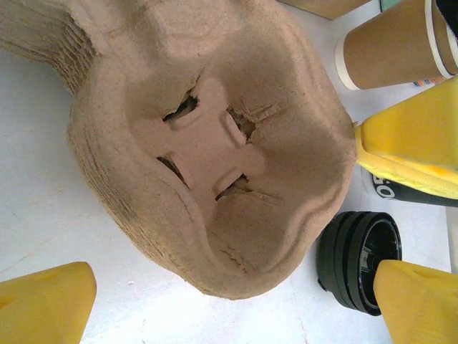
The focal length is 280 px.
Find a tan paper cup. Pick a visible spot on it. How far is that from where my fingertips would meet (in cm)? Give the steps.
Where the fingertips would meet: at (234, 276), depth ≈ 9.4 cm
Tan paper cup: at (390, 50), depth ≈ 25.6 cm
Ahead = object depth - fingertip depth = 25.6 - 9.4 = 16.2 cm
Right of the fingertips ≈ 14.6 cm
Down from the fingertips ≈ -14.6 cm
Distance = √(ahead² + right² + down²) = √(16.2² + 14.6² + (-14.6)²) = 26.2 cm
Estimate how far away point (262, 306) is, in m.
0.221
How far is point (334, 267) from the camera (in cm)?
23.9
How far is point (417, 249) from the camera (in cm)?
42.3
